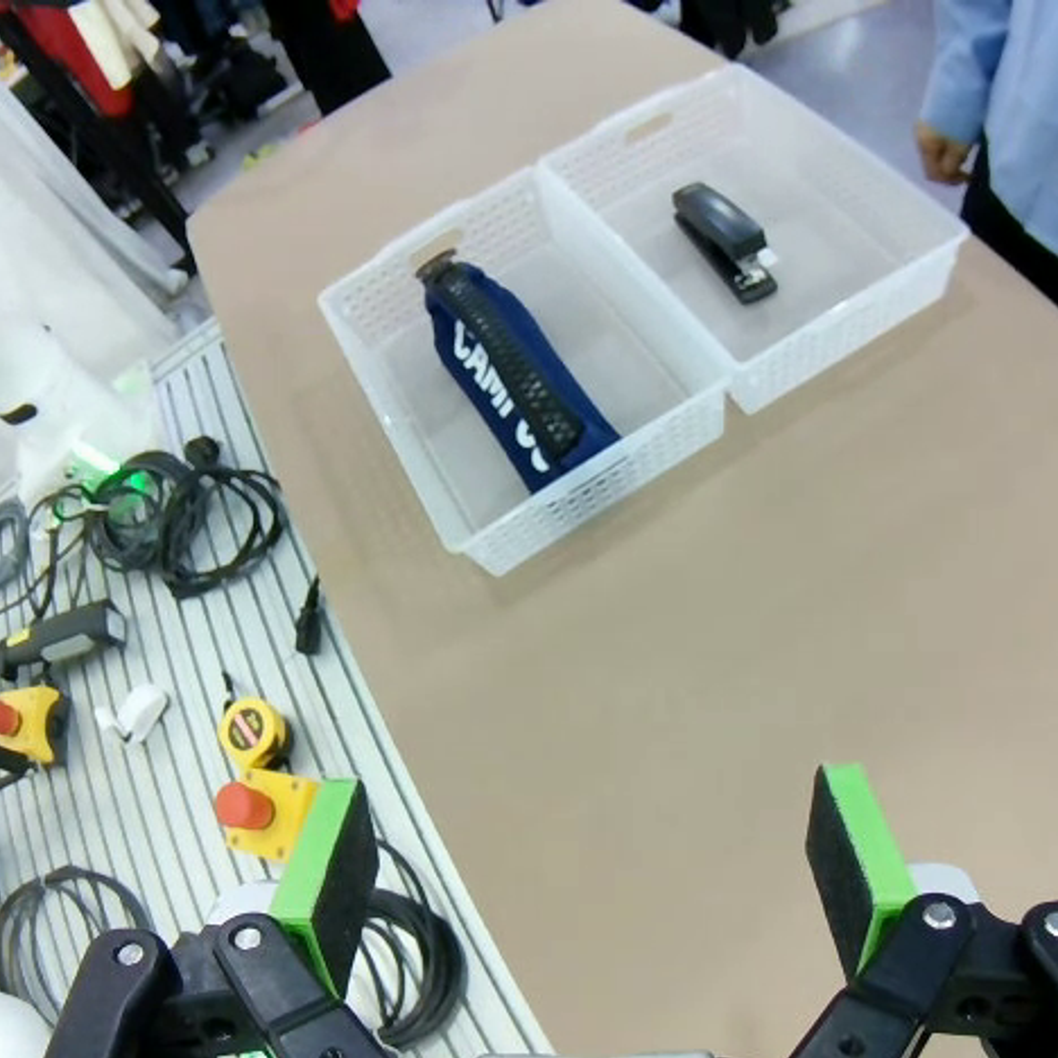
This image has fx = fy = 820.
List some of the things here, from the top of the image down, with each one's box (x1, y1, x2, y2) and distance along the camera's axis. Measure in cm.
- white plastic basket: [540, 66, 968, 411]; 61.2 cm
- white plastic basket: [319, 170, 728, 574]; 62.3 cm
- black stapler: [671, 183, 778, 305]; 58.6 cm
- navy blue pouch: [418, 251, 619, 493]; 57.5 cm
- coiled black cable: [90, 452, 285, 599]; 85.0 cm
- white plastic part: [118, 685, 170, 744]; 72.9 cm
- yellow tape measure: [219, 696, 289, 771]; 68.2 cm
- coiled black cable: [359, 841, 466, 1049]; 57.4 cm

